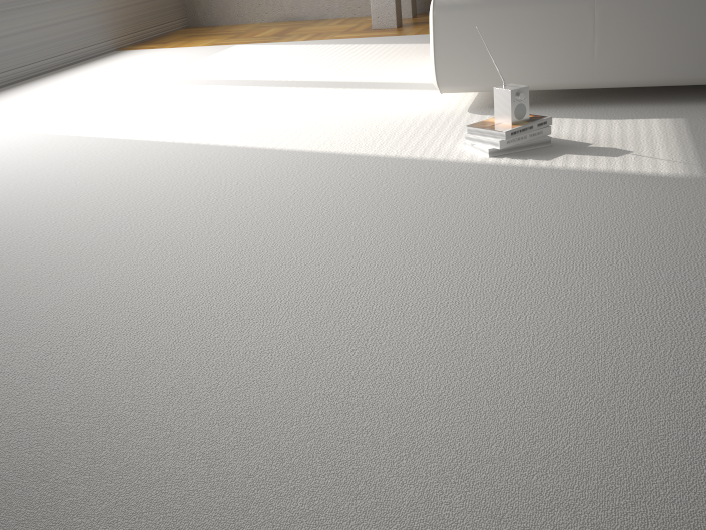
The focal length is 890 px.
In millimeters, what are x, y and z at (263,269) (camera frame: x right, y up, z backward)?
(-239, -10, -2365)

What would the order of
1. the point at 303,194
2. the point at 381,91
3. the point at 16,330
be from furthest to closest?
1. the point at 381,91
2. the point at 303,194
3. the point at 16,330

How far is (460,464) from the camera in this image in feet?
4.87

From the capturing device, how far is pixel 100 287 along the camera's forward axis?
2341 mm

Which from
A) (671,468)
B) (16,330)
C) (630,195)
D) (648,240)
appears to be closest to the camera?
(671,468)

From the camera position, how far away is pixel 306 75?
5.18m

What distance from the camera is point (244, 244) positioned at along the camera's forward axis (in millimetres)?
2552

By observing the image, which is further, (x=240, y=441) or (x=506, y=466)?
(x=240, y=441)

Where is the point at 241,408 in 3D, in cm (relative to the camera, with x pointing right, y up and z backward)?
(-21, -27, -170)

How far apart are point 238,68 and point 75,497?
4501 millimetres

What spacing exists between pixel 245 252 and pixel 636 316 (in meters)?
1.08

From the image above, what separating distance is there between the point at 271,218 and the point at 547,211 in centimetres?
84

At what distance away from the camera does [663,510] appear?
52.7 inches

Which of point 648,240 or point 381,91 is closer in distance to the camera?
point 648,240

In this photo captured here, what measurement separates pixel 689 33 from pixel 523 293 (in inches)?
78.7

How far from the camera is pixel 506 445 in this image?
5.00ft

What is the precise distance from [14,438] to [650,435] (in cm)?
115

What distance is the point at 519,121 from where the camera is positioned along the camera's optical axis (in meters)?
3.23

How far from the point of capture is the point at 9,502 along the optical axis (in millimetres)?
1481

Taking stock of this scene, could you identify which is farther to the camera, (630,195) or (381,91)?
(381,91)

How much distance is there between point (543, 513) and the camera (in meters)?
1.35

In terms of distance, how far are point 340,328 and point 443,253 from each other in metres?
0.48

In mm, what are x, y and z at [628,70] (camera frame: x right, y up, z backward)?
(1138, 804, -3660)
